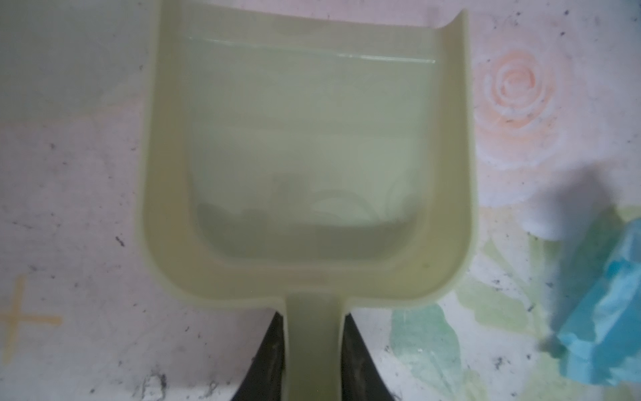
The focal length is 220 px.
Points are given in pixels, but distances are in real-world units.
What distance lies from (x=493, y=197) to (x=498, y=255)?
0.027m

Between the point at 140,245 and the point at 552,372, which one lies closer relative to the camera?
the point at 140,245

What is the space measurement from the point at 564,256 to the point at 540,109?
0.238 feet

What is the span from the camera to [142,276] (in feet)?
0.308

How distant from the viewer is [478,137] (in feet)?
0.371

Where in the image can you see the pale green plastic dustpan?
(312, 139)

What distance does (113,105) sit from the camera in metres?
0.094

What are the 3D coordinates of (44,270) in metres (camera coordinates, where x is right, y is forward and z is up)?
(-0.107, 0.090, -0.029)

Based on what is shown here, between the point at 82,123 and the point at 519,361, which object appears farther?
the point at 519,361

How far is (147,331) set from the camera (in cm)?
9.4

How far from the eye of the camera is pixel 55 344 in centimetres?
9.0

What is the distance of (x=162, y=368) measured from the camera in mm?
94

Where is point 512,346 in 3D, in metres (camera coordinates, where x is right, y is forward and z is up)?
(0.101, 0.113, -0.072)

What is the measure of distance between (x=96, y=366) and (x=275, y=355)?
0.079 m

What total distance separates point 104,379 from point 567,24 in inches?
10.69

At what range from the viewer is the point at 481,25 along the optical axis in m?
0.114

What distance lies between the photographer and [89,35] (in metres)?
0.093
